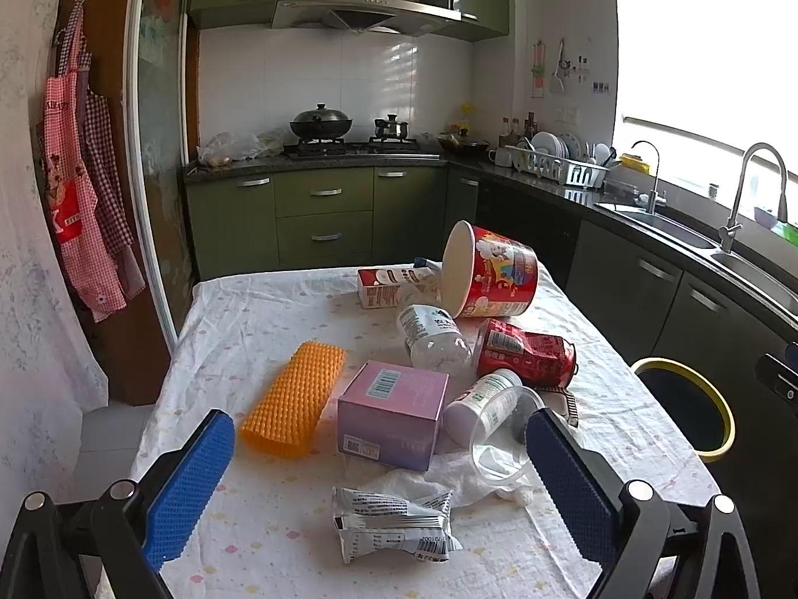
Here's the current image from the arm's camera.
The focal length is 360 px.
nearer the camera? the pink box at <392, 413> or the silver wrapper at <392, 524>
The silver wrapper is in front.
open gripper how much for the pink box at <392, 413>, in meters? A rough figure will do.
0.08 meters, roughly.
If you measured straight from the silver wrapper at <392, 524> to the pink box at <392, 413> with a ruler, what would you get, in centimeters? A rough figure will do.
About 8 centimeters.
